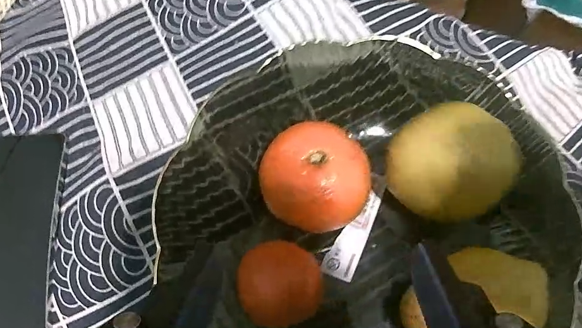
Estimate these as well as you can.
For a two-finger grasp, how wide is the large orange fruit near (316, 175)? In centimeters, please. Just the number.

6.1

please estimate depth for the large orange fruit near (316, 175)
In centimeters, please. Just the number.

19.9

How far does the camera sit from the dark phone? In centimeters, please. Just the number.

19.7

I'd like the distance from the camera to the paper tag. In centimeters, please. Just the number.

23.4

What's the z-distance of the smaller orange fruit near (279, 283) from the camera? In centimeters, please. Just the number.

17.9

